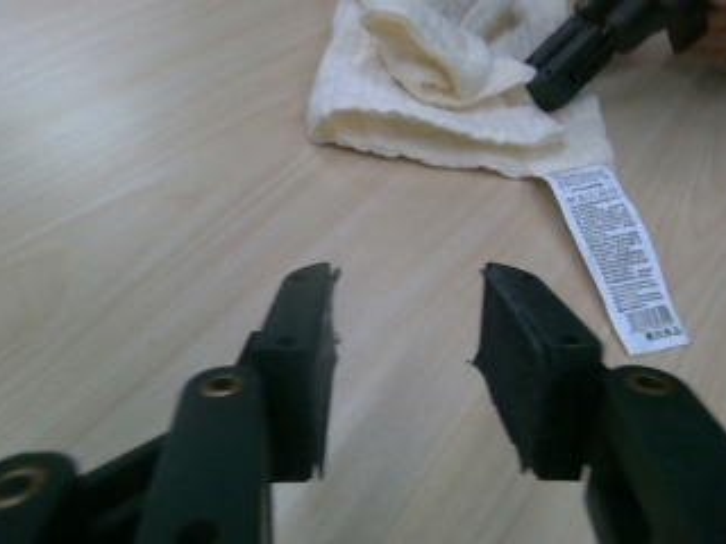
Input: How distant is the spot at pixel <62, 177> from the spot at pixel <64, 221>? (Unit: centimeters) Leave out the unit.
Output: 2.4
Input: distance from camera to the spot at pixel <409, 363>? (Unit: centimeters) Leave out the unit.
Output: 16.8
Input: Can you tell how far the spot at pixel <62, 177> is from the camera? (Unit: centimeters) Leave out the unit.
Output: 19.8
